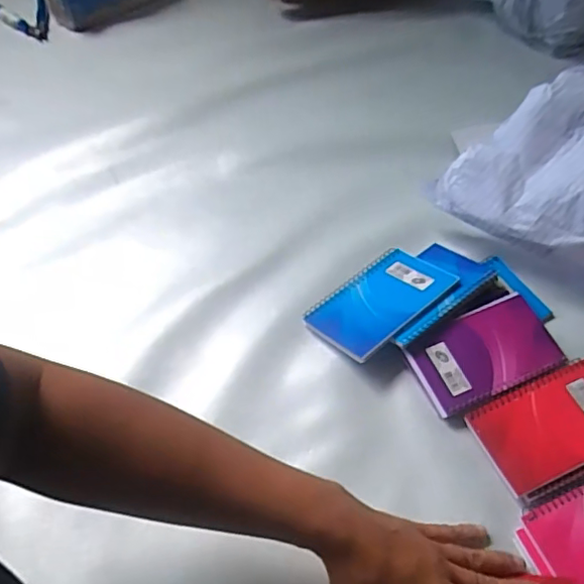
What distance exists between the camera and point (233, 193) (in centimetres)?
65.5

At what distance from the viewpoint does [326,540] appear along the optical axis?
0.348 metres

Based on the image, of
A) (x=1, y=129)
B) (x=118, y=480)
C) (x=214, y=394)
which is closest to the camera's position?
(x=118, y=480)

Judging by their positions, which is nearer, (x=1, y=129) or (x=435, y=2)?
(x=1, y=129)

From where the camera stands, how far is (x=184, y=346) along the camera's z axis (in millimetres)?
547

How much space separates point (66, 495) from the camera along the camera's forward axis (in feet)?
1.164

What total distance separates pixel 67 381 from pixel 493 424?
329mm

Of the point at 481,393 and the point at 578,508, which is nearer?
the point at 578,508

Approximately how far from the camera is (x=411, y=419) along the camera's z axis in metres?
0.488

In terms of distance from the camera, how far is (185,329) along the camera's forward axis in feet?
1.821

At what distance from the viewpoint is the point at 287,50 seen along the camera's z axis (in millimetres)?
826

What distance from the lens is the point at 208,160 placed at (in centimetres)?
68.1

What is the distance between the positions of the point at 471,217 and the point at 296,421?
265mm

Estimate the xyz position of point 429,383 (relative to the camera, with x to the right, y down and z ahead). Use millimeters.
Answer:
(121, 81, 499)

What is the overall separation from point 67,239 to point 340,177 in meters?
0.296

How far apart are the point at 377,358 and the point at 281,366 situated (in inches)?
3.42

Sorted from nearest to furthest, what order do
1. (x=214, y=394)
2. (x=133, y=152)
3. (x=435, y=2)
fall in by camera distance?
(x=214, y=394)
(x=133, y=152)
(x=435, y=2)

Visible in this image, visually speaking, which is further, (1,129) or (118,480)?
(1,129)

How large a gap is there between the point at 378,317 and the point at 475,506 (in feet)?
0.626

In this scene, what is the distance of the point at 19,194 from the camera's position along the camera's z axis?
0.690 metres

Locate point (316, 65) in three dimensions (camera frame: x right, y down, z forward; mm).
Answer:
(35, -294, 802)

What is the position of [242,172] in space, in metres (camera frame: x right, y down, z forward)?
(-0.052, -0.129, 0.674)

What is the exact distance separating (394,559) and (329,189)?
417mm
